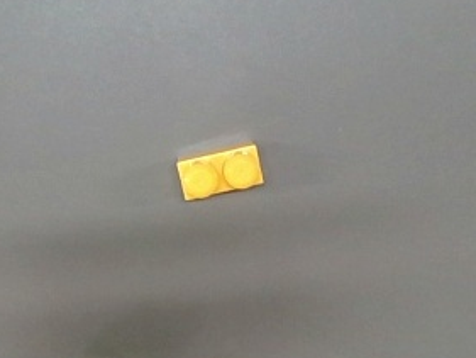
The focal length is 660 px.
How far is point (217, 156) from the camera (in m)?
0.50
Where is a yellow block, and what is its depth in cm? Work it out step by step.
Pixel: (224, 172)
Edges: (181, 181), (259, 164)
Size in the image = sqrt((259 - 181)^2 + (181 - 164)^2) = 80 px
Actual size ≈ 6.0 cm
Depth = focal length * actual size / size in the image = 660 * 6.0 / 80 = 49.5 cm
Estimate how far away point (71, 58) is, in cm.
52.7
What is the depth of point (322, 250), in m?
0.55
